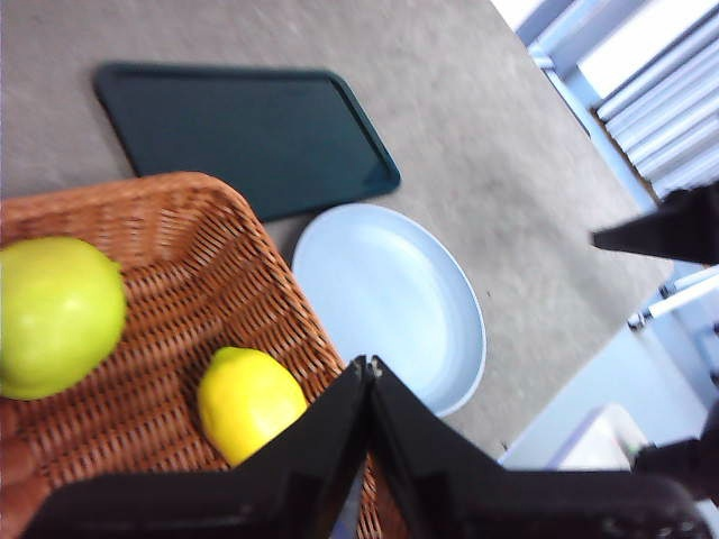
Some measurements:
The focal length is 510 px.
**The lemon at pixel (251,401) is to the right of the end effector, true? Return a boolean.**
False

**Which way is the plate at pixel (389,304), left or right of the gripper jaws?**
Confirmed: right.

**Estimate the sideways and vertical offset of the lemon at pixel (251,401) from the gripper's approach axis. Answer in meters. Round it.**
It's 0.07 meters to the left and 0.10 meters down.

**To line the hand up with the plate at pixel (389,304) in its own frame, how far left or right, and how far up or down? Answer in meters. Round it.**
Aligning the claw with the plate at pixel (389,304) in the gripper frame takes 0.02 meters to the right and 0.12 meters down.

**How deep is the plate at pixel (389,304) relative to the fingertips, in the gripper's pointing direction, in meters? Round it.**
0.31 meters more.

